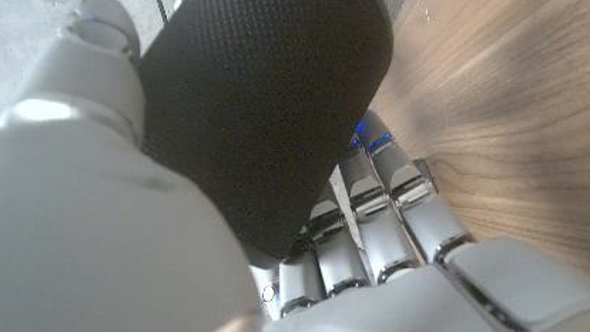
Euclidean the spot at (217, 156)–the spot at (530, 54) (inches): 8
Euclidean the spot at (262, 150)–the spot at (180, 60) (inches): 1
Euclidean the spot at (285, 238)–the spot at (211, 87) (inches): 2
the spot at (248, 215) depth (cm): 10
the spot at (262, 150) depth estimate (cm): 9
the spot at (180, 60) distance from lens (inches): 4
